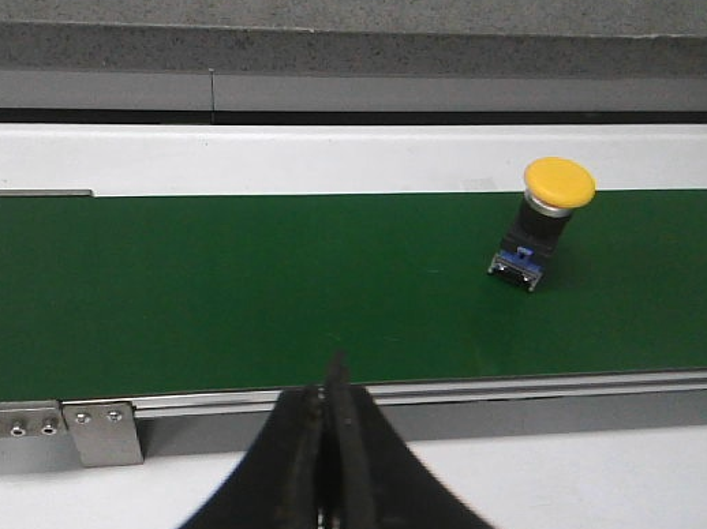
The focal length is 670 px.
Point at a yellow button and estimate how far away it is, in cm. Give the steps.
Pixel: (561, 183)
Edge pixels: (526, 171), (593, 193)
Apparent size = sqrt((593 - 526)^2 + (193 - 171)^2) = 71 px
Real size ≈ 3.8 cm
Distance from the camera = focal length * real size / apparent size = 670 * 3.8 / 71 = 35.9 cm
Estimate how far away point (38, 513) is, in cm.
36.6
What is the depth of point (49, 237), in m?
0.406
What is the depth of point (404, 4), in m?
0.573
